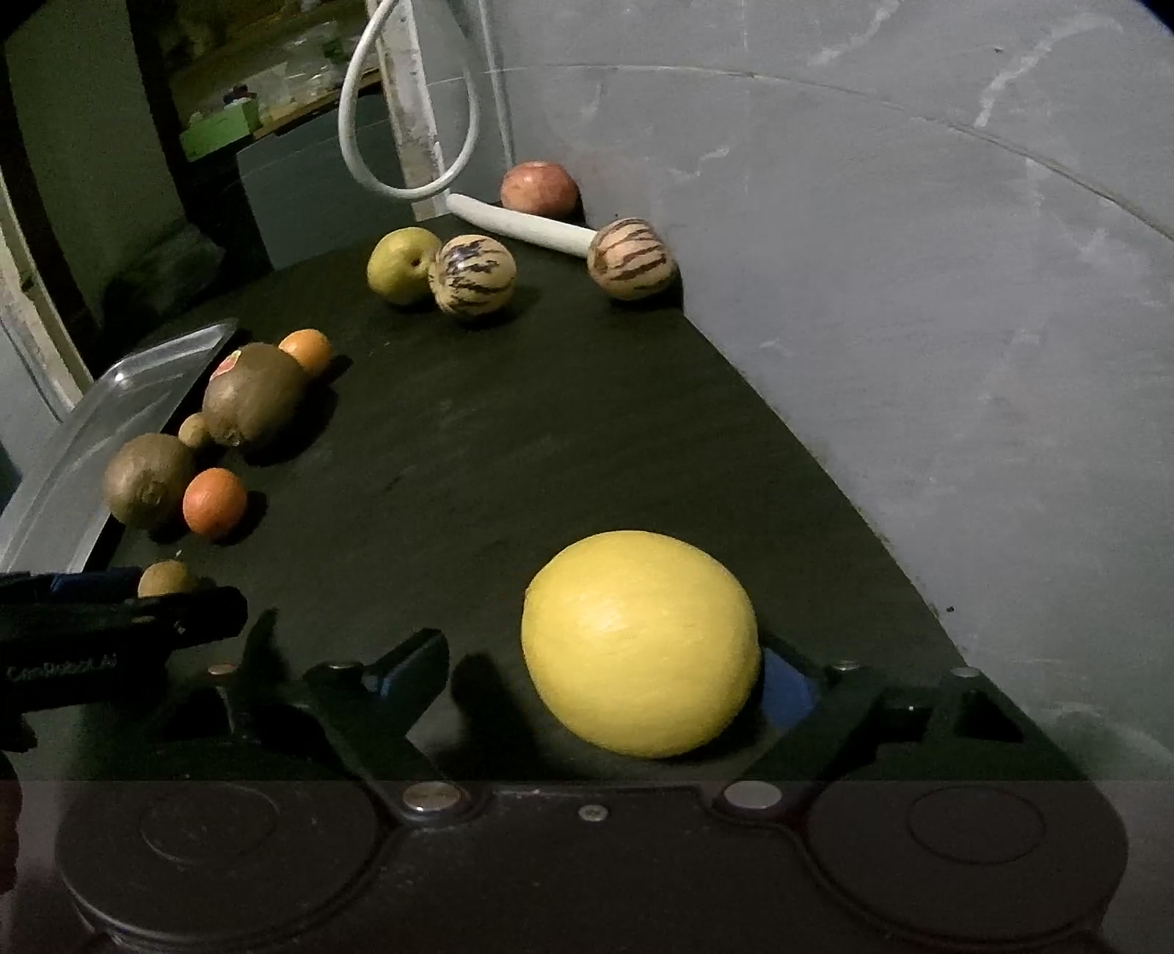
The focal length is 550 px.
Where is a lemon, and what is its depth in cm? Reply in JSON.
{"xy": [640, 654], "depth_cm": 11.2}
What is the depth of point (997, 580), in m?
0.131
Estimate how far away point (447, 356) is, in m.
0.293
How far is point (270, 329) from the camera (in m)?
0.362
